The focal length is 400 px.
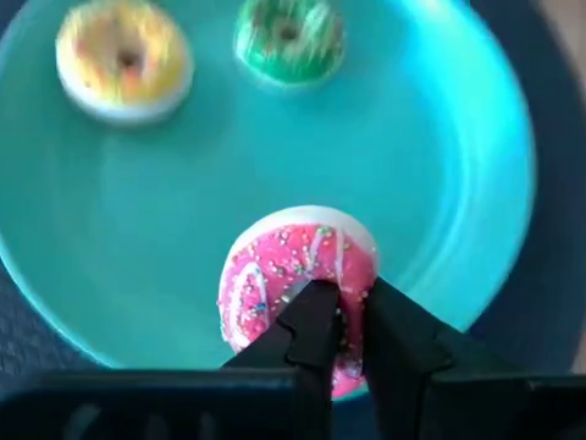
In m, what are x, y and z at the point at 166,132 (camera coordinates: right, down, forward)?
(-0.053, -0.037, 0.170)

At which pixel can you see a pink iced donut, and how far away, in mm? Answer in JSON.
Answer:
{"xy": [289, 275], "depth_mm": 94}

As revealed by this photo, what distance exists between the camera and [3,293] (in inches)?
5.84

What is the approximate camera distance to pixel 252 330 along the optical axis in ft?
0.316

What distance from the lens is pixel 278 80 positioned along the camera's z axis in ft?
0.554

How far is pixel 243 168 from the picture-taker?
16.8cm

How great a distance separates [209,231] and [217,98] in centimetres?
6.2

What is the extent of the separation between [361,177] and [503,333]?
0.086 meters

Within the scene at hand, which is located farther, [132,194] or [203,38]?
[203,38]

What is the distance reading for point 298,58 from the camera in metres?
0.168

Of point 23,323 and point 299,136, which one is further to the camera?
point 299,136

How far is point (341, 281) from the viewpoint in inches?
3.57

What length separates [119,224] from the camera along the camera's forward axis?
0.509 ft

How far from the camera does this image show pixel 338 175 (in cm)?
17.0

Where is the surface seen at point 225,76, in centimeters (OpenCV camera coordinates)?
(-3.0, -6.5, 18.1)

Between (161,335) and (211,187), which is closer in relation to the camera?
(161,335)

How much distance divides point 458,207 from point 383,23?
0.095 meters

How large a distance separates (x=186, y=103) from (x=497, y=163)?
0.133 metres
